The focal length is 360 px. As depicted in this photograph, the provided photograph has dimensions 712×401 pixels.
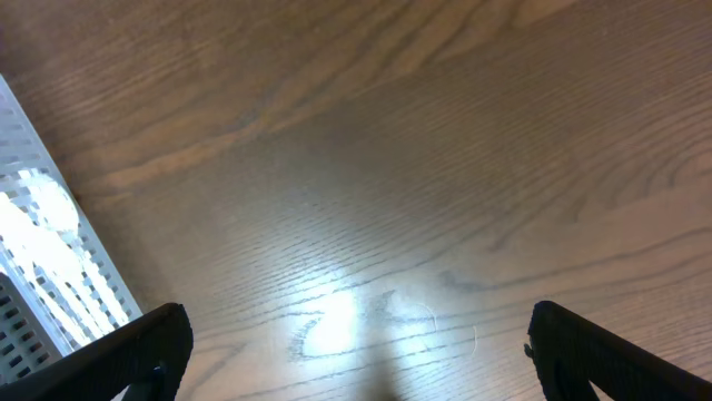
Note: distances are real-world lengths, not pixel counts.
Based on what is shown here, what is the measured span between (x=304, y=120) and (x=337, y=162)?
0.046 meters

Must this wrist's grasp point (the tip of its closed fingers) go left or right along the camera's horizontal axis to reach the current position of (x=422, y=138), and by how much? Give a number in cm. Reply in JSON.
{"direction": "right", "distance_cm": 6.0}

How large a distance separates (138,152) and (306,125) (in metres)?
0.155

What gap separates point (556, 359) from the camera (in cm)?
8.3

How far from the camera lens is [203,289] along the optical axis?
356mm

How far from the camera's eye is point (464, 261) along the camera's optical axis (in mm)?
340

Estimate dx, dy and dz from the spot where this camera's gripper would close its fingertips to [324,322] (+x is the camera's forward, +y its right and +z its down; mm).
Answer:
(266, -28, 89)

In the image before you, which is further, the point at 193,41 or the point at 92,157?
the point at 92,157

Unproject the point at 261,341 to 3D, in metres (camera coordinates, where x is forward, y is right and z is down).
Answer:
(0.369, -0.093, 0.146)

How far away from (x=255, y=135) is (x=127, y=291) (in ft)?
0.677

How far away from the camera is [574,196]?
322 mm

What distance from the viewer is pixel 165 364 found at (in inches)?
3.32

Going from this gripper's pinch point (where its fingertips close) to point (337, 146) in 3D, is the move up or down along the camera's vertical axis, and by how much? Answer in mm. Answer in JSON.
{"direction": "up", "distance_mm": 81}

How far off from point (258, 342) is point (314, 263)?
0.107 meters

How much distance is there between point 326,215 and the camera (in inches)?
13.09

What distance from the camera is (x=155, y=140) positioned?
320mm

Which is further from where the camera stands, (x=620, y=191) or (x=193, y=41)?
(x=620, y=191)

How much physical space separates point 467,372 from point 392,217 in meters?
0.187

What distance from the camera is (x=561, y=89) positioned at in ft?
0.981

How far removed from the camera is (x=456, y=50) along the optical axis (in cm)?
29.4

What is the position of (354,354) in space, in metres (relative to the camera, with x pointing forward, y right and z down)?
(0.370, 0.002, 0.160)

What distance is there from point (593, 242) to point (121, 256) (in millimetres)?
449

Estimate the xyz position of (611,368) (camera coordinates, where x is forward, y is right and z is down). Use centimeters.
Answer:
(6.6, 4.8, 3.1)

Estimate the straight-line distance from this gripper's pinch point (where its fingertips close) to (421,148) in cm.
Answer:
24.1
